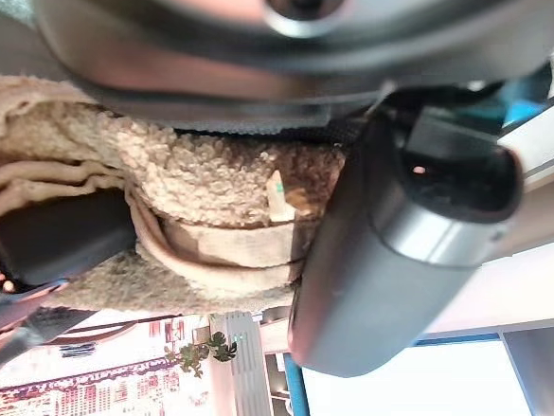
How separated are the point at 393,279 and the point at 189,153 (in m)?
0.056

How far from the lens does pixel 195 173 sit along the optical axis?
0.235ft

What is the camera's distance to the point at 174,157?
7.1 centimetres

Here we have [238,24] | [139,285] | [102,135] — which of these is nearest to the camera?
[238,24]

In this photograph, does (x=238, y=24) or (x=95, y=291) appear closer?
(x=238, y=24)

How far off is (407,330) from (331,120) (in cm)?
5.7

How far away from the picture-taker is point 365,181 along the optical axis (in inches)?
2.50

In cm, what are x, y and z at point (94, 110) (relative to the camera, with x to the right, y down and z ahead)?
(-4.5, -2.4, 7.3)

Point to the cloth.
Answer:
(205,173)

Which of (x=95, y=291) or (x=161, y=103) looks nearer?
(x=161, y=103)

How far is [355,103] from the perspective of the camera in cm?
6.2

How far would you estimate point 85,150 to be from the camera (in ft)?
0.252

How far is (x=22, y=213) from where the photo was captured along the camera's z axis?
0.082 metres

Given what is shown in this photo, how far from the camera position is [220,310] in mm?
98

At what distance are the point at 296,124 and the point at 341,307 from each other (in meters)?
0.048

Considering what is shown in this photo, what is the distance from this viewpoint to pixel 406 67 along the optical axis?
53 millimetres

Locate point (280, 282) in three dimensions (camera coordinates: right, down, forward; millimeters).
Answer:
(1, 22, 82)

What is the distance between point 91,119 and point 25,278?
45 millimetres
